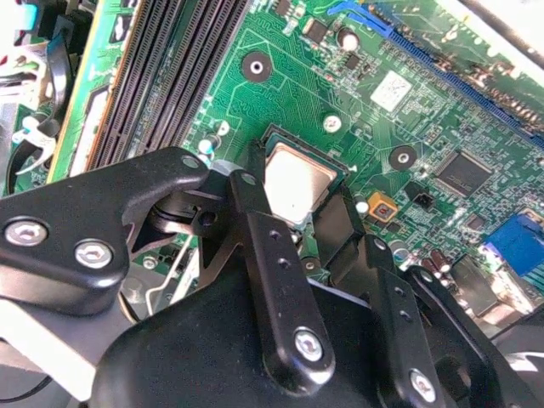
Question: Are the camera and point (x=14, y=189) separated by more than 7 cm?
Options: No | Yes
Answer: Yes

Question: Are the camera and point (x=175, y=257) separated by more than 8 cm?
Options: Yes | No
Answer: Yes

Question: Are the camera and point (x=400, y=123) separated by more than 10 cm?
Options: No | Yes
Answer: Yes

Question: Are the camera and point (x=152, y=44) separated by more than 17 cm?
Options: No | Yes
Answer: No

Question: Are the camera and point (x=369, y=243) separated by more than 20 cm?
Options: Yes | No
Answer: No

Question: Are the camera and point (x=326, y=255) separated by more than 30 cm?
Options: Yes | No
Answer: No

